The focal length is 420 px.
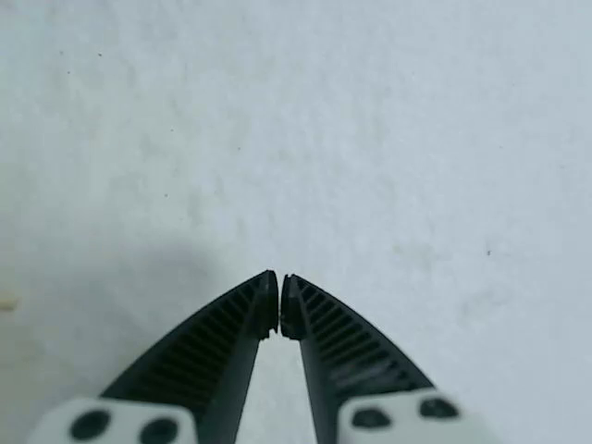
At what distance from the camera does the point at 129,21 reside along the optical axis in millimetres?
170

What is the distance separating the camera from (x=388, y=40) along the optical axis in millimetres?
223

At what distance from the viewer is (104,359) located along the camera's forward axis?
0.150 meters

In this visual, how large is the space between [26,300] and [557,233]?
272 millimetres

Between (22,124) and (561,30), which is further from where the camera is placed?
(561,30)

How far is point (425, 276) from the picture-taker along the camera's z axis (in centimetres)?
21.5

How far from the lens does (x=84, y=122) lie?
6.17 inches

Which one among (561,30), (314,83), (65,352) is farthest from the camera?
(561,30)

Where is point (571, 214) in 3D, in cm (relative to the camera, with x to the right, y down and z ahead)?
(16.4, -0.5, 25.9)

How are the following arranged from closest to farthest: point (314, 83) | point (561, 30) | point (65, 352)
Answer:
point (65, 352)
point (314, 83)
point (561, 30)

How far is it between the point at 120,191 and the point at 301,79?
0.097 meters

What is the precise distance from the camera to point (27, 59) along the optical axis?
0.153 meters

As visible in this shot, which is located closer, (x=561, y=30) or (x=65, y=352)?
(x=65, y=352)

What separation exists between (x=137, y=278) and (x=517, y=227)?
205 millimetres

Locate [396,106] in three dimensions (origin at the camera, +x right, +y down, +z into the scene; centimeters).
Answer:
(4.7, -6.1, 21.9)

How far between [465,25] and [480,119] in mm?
58

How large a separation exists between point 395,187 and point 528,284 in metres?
0.102

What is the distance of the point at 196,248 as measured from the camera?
16.9 cm

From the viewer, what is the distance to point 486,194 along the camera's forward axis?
23.7 centimetres

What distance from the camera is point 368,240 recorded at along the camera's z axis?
0.665 ft

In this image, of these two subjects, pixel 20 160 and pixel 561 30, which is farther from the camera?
pixel 561 30

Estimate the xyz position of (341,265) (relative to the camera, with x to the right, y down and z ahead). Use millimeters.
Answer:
(17, 20, 195)
